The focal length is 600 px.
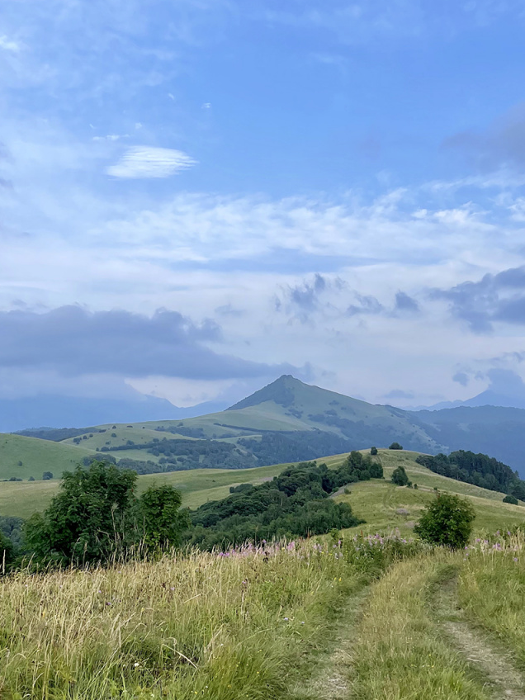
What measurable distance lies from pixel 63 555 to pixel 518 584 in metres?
36.3

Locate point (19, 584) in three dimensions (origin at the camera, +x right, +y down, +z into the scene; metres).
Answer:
(-4.86, 4.73, 11.21)

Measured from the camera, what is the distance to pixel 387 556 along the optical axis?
24.1m

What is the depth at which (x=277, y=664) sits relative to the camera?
29.5 ft

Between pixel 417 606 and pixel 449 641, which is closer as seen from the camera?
pixel 449 641

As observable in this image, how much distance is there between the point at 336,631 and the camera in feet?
41.9

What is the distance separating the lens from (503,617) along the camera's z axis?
12.9 meters

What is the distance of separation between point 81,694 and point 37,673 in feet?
2.32

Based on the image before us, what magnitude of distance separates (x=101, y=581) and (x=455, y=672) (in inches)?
254

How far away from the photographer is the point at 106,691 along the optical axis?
6586mm

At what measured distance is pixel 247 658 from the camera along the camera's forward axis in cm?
840

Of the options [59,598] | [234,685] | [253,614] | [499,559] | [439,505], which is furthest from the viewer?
[439,505]

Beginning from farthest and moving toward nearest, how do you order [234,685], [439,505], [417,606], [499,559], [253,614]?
[439,505] → [499,559] → [417,606] → [253,614] → [234,685]

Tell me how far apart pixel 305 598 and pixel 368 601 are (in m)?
2.54

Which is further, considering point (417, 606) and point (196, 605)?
point (417, 606)

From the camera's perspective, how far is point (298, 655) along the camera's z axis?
10.2m

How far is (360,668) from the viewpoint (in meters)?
9.60

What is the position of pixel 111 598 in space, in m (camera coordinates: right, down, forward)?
(-2.65, 4.38, 9.97)

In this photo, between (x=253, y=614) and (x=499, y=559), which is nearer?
(x=253, y=614)

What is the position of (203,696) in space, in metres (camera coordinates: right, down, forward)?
(-0.74, 4.19, 6.98)

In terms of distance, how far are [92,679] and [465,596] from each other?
12.1m

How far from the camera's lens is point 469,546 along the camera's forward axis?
27903mm

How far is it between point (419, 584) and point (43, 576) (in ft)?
35.2
